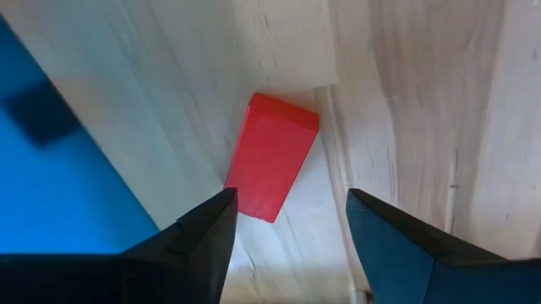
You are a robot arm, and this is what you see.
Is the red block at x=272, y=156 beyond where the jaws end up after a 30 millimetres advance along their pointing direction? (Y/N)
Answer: N
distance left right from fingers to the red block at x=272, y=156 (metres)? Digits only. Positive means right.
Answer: -0.010
